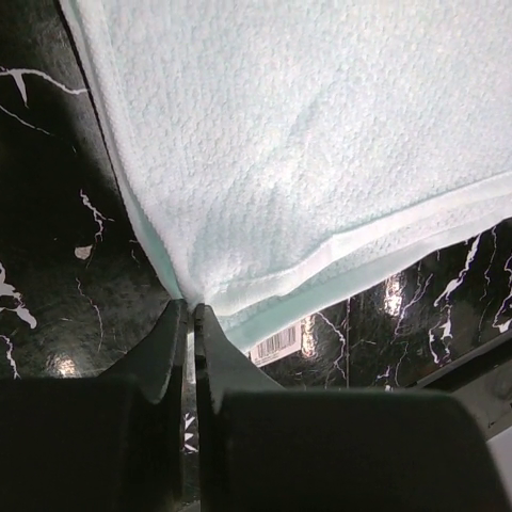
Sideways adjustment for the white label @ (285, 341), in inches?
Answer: 1.9 inches right
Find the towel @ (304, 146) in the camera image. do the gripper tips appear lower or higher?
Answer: lower
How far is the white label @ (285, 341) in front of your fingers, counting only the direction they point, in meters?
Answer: approximately 0.026 meters
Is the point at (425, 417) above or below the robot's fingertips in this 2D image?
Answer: below
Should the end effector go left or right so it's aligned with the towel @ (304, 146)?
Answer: right
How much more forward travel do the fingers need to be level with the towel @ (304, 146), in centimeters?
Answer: approximately 5.2 centimeters
